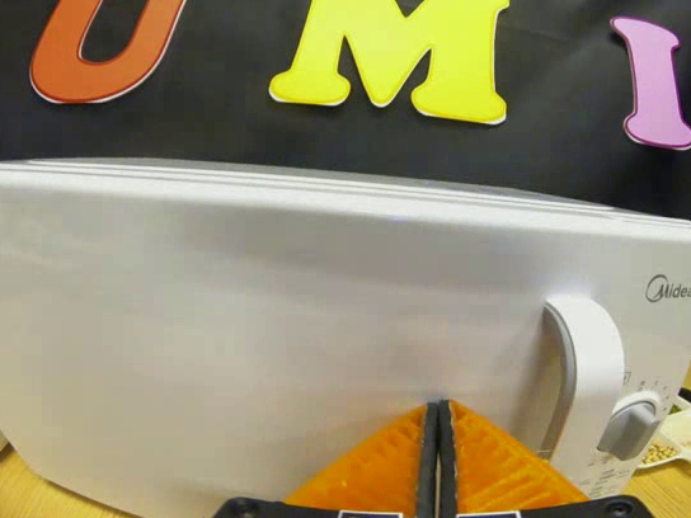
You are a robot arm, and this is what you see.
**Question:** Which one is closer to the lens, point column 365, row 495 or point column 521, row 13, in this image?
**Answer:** Point column 365, row 495

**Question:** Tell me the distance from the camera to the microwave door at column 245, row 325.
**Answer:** Approx. 123 millimeters

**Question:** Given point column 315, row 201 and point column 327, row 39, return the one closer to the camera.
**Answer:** Point column 315, row 201

